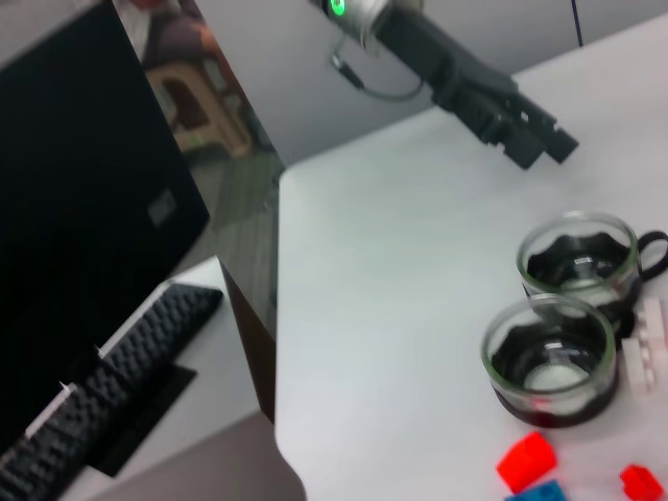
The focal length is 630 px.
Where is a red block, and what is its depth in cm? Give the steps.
Position in the image: (529, 459)
Endpoints: (503, 478), (549, 445)
Size in the image = sqrt((549 - 503)^2 + (478 - 445)^2) = 57 px
Real size ≈ 3.3 cm
Distance from the camera = focal length * real size / size in the image = 630 * 3.3 / 57 = 36.5 cm
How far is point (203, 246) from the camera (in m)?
2.112
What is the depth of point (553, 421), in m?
0.370
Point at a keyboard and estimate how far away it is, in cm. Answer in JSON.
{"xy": [45, 461], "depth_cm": 81.8}
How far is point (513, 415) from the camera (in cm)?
39.2
